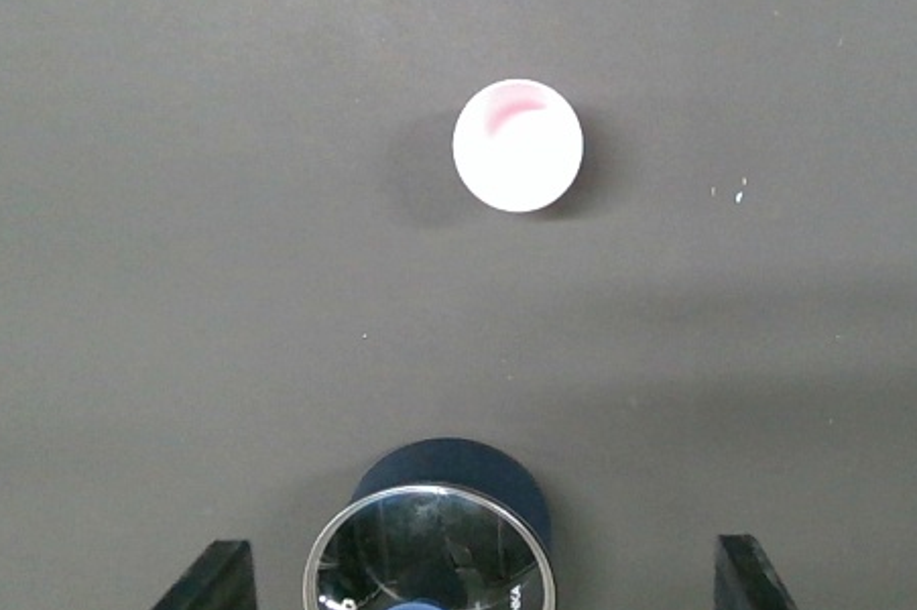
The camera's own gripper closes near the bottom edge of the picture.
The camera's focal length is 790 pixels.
> Give the vertical distance between the gripper's pointing direction and the cup located at <515, 147> in the hand-mounted camera view.
A) down by 4.9 inches B) up by 4.9 inches
B) up by 4.9 inches
> How far from the camera would you say the cup located at <515, 147> is?
A) 36.5 inches B) 20.2 inches
B) 20.2 inches
